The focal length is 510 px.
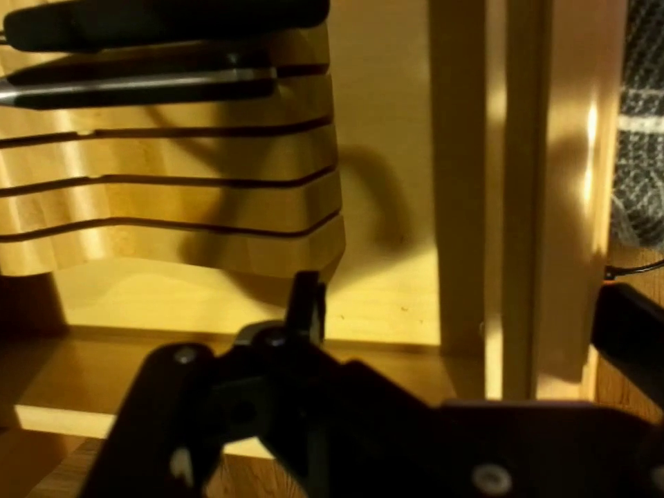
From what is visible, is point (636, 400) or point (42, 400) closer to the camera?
point (42, 400)

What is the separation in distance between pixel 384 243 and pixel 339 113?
0.06 meters

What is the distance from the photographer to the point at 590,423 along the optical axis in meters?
0.09

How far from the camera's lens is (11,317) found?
33.5 cm

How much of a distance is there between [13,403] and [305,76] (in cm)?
22.3

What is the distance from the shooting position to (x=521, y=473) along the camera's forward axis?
0.07m

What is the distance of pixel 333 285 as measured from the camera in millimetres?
240

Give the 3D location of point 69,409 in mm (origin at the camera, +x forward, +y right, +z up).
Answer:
(261, -130, -80)

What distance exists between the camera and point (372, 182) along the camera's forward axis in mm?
214

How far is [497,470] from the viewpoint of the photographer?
2.69 inches

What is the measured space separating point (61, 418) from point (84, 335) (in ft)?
0.24

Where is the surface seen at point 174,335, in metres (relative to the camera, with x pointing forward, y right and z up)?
(0.309, -0.093, -0.052)

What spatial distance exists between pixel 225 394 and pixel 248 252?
0.334 ft

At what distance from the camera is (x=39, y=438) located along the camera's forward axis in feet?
0.96

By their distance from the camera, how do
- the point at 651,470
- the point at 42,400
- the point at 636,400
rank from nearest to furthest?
the point at 651,470
the point at 42,400
the point at 636,400

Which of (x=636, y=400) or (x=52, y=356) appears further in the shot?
(x=636, y=400)

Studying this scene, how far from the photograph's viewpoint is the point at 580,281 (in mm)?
144

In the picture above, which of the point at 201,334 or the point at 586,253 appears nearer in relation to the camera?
the point at 586,253

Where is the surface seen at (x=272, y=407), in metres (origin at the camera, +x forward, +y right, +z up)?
(0.117, -0.013, -0.036)

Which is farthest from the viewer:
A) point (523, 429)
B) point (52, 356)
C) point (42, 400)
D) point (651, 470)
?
point (52, 356)

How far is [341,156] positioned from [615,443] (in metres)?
0.16

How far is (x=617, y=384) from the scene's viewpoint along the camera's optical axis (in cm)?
105.0

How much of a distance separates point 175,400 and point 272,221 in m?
0.11
